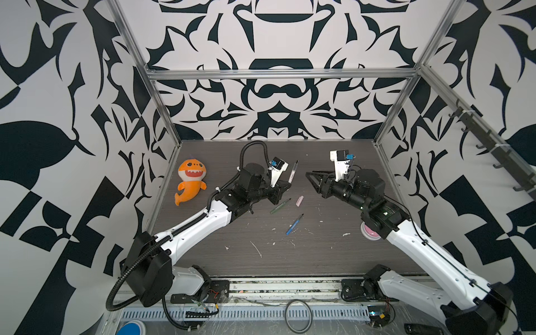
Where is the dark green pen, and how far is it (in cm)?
(275, 209), 95.8 cm
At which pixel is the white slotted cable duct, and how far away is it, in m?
(295, 314), 0.709 m
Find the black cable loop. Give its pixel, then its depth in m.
(311, 316), 0.690 m
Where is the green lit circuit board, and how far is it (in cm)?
(376, 313), 71.7 cm
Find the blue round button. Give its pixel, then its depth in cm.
(131, 327), 66.6 cm
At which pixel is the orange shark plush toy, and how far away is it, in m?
(191, 172), 0.985 m
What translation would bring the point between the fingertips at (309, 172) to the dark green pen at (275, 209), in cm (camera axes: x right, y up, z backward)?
-10.5, -17.7, -25.4
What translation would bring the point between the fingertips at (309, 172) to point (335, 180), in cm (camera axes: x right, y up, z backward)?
5.8, -1.8, 8.4
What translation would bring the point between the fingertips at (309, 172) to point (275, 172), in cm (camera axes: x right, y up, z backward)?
-11.4, 0.2, 1.6
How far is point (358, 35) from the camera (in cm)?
85.8
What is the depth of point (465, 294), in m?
0.40
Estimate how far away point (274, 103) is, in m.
1.11
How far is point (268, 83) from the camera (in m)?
1.02
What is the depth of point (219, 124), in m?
1.21
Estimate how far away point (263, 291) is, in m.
0.76
